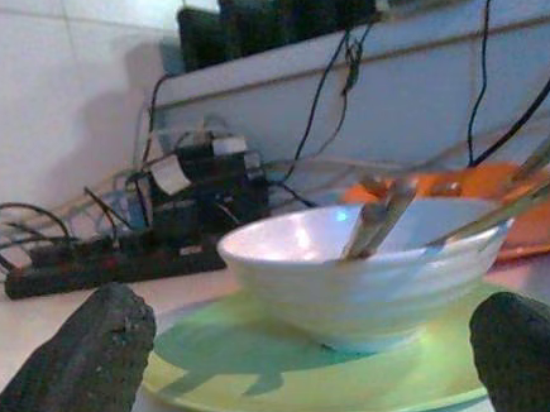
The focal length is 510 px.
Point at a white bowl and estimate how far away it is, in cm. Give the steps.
Pixel: (367, 306)
Opposite edges: (246, 288), (488, 267)
Span in pixels = √((488 - 246)² + (288 - 267)²) = 243 px
Real span ≈ 12.0 cm
Distance = focal length · real span / span in pixels = 510 · 12.0 / 243 = 25.2 cm
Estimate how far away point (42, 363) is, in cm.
7.2
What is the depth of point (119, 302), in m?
0.090
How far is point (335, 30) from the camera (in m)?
0.704
